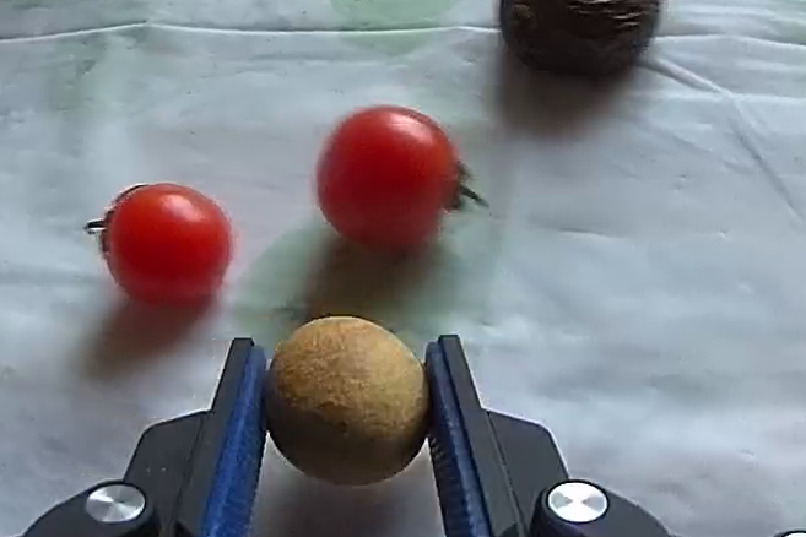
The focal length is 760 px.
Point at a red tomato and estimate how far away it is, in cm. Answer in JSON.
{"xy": [165, 236], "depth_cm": 15.0}
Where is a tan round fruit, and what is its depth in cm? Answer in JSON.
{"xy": [349, 390], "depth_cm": 10.7}
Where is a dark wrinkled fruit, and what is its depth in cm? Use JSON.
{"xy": [580, 9], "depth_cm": 16.4}
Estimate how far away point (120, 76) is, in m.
0.217
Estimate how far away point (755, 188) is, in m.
0.144
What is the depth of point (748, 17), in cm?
17.5
